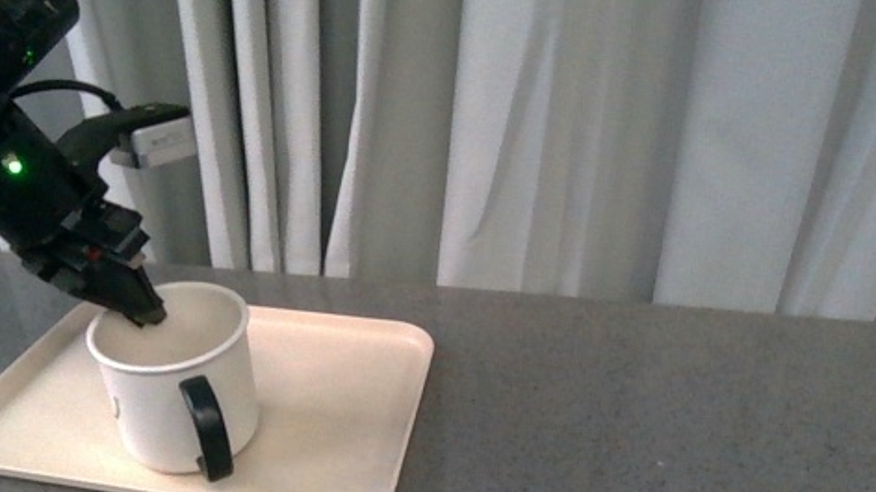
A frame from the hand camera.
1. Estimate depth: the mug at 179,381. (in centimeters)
41 cm
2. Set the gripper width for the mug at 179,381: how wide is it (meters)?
0.09 m
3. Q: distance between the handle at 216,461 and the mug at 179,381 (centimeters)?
5 cm
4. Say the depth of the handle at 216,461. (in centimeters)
43 cm
